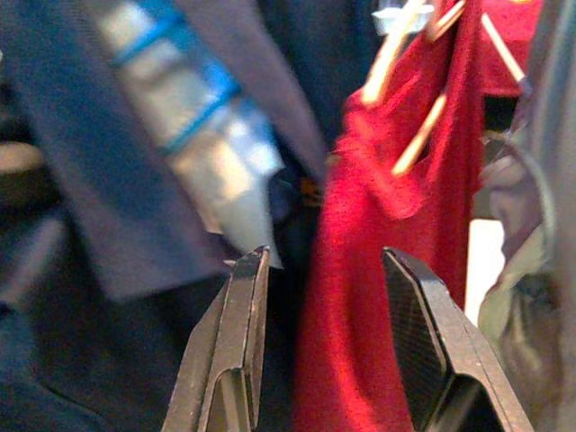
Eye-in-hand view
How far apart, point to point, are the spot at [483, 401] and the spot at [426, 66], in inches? 5in.
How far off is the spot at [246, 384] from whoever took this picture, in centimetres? 7cm.
